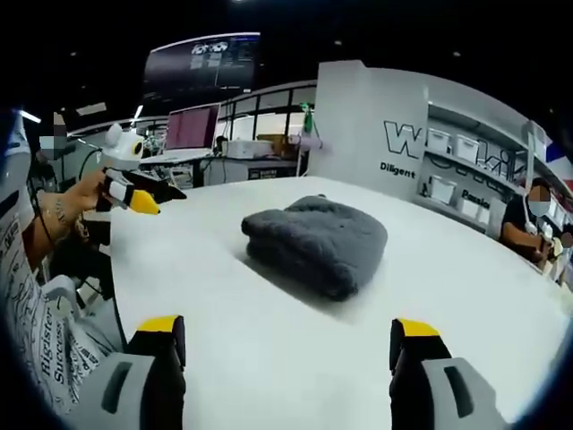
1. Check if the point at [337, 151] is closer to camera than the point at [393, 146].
Nope.
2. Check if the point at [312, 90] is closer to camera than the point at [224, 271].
Nope.
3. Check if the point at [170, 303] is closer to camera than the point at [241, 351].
Nope.
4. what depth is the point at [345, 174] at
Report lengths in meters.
Approx. 2.67 metres.
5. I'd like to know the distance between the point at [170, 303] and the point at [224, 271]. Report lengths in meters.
Approx. 0.09 metres.
